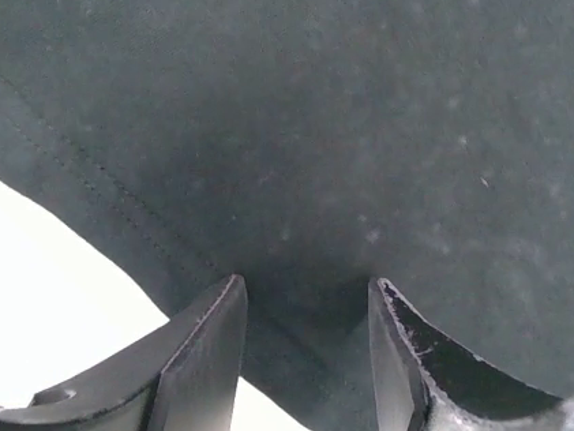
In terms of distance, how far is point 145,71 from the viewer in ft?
0.441

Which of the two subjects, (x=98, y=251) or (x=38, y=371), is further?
(x=38, y=371)

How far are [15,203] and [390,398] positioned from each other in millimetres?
109

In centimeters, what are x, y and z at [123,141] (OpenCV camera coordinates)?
(-4.1, -1.9, 13.7)

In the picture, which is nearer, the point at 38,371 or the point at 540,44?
the point at 540,44

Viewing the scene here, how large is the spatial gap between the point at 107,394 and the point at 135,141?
78 millimetres

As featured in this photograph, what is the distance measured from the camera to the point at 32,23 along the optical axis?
0.437ft

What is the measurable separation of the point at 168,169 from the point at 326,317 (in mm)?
58

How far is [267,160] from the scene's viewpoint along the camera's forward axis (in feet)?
0.457

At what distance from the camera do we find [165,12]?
0.132m

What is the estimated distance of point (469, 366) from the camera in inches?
3.27

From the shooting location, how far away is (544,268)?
0.478ft

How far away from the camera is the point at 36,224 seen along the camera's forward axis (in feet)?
0.483

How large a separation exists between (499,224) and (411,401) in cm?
8.6

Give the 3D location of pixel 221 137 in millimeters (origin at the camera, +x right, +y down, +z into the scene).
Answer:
(-17, -20, 138)

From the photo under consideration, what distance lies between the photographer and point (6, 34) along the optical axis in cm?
13.4

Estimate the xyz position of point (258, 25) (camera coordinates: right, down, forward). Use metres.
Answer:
(-0.007, -0.048, 0.133)

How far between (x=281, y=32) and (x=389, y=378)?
87 millimetres

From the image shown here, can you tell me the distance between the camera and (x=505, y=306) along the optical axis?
0.147m

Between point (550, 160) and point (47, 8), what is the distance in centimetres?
13.5
